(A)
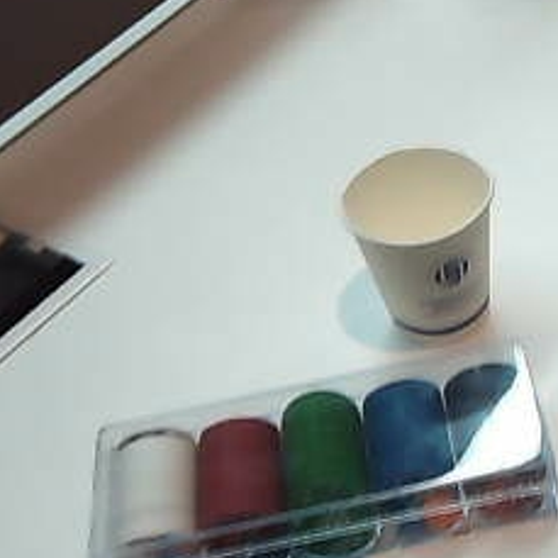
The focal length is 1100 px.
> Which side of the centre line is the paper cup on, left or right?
Right
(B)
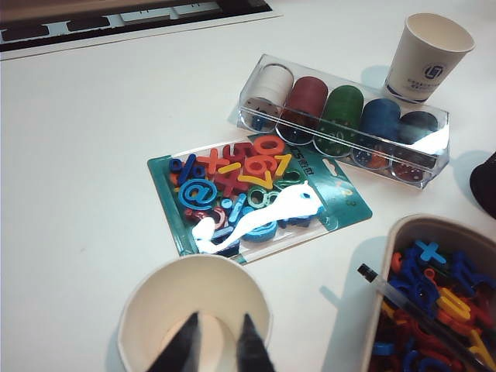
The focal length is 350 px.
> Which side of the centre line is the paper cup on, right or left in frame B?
Right
